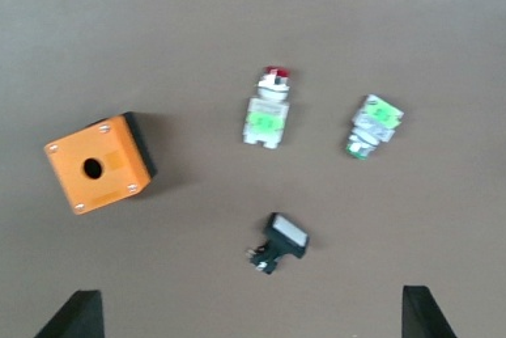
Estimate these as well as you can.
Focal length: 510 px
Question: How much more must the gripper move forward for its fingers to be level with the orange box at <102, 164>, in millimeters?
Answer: approximately 333 millimeters

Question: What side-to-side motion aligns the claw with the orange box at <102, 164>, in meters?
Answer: left: 0.173 meters

